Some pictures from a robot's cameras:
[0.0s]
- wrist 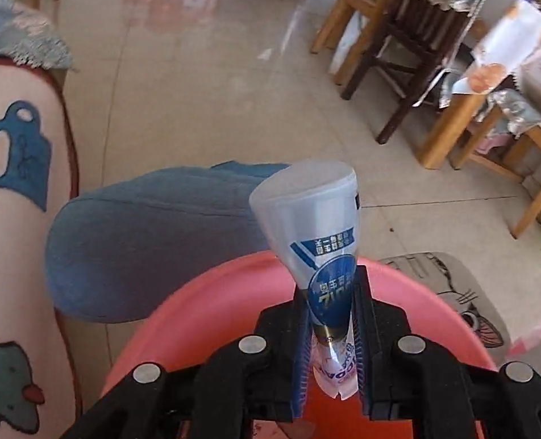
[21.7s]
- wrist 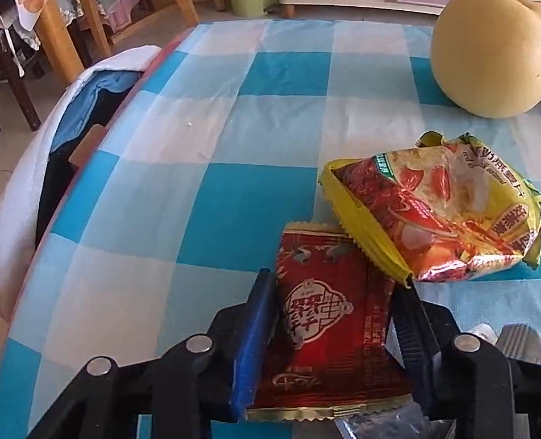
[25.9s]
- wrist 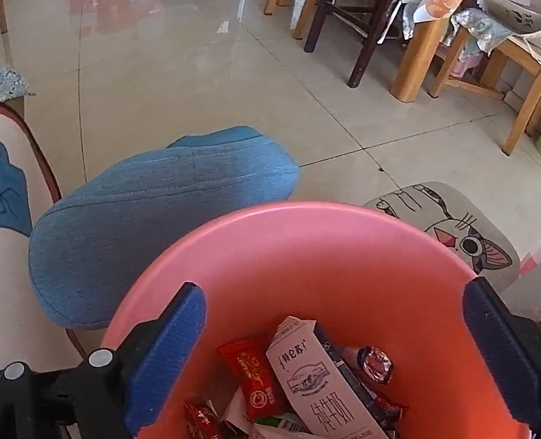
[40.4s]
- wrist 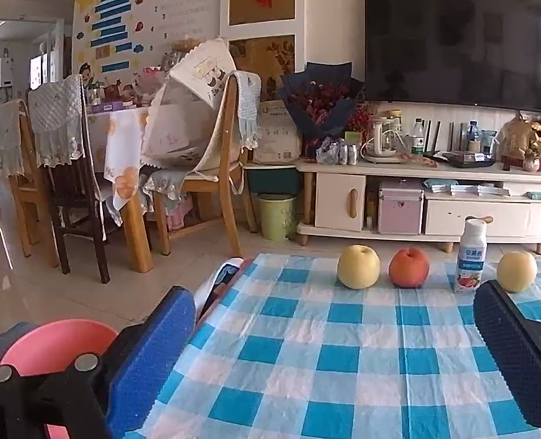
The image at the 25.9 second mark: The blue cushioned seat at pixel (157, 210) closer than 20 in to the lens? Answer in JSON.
{"result": true}

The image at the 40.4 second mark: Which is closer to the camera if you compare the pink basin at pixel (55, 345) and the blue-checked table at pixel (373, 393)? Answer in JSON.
{"result": "blue-checked table"}

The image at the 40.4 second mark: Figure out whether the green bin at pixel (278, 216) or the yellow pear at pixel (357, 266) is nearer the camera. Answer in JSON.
{"result": "yellow pear"}

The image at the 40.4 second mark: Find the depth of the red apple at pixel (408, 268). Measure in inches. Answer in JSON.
{"result_in": 22.9}

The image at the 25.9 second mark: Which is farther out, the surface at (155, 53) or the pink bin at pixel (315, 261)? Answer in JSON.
{"result": "surface at (155, 53)"}

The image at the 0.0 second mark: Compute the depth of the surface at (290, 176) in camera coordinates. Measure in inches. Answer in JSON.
{"result_in": 4.0}

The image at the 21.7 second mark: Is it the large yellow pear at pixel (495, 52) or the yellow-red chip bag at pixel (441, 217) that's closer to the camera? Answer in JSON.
{"result": "yellow-red chip bag"}

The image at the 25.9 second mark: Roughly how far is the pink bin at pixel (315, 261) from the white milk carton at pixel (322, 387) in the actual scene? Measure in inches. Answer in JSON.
{"result_in": 4.1}

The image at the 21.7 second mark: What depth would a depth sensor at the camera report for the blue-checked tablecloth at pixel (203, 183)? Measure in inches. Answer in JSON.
{"result_in": 6.6}

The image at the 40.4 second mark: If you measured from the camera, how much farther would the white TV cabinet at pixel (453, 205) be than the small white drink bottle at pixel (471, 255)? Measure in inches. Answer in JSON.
{"result_in": 38.5}

